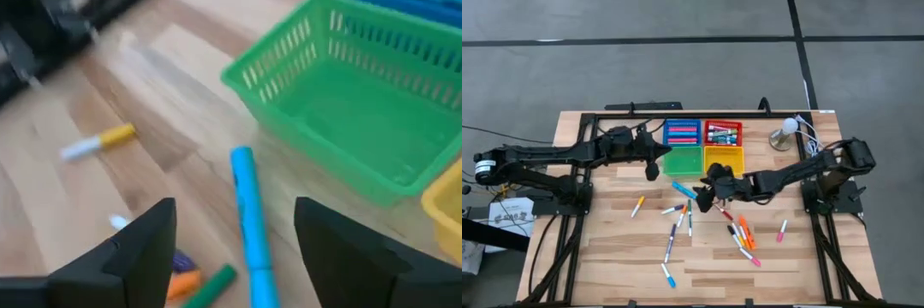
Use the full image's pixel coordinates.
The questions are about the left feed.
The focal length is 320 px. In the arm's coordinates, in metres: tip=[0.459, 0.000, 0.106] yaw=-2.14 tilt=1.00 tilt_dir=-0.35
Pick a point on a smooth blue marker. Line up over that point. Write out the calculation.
Smooth blue marker: pixel (252, 232)
Where the gripper would land: (281, 283)
Error right in the picture ~ -0.014 m
Error up in the picture ~ 0.030 m
Picture right, in the arm's axes = (cos(yaw), sin(yaw)) = (cos(-2.14), sin(-2.14)) = (-0.539, -0.842)
Picture up, in the arm's axes = (-sin(yaw), cos(yaw)) = (0.842, -0.539)
Move = error right * picture right + error up * picture up = -0.014 * (-0.539, -0.842) + 0.030 * (0.842, -0.539) = (0.033, -0.004) m
Goal = tip + move = (0.459, 0.000) + (0.033, -0.004) = (0.492, -0.004) m
Length of the move = sqrt(0.033**2 + (-0.004)**2) = 0.033 m
Lined up to begin with (within 0.02 m)? 0.033 >= 0.02, so no
